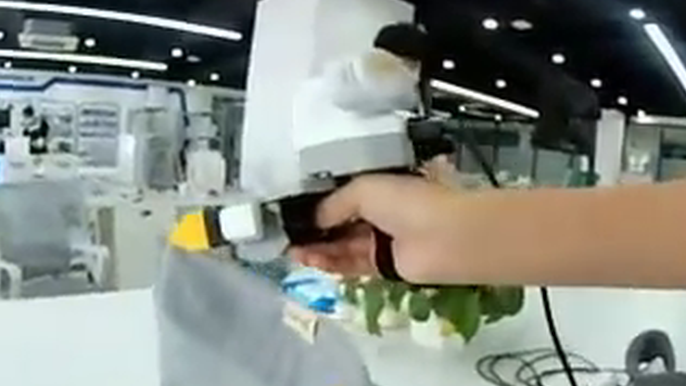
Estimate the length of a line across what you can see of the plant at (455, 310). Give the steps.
Actual span ≈ 28.8 cm
Endpoints: (360, 305), (514, 314)
Span in pixels = √((514 − 360)² + (314 − 305)²) = 154 px
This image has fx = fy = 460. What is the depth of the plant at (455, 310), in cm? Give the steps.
Depth = focal length × actual span / span in pixels = 460 × 28.8 / 154 = 86.0 cm
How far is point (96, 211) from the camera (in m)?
2.282
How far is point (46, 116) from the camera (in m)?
4.408
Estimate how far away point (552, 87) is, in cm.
218.8
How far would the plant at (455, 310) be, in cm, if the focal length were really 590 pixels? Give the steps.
Depth = focal length × actual span / span in pixels = 590 × 28.8 / 154 = 110.3 cm
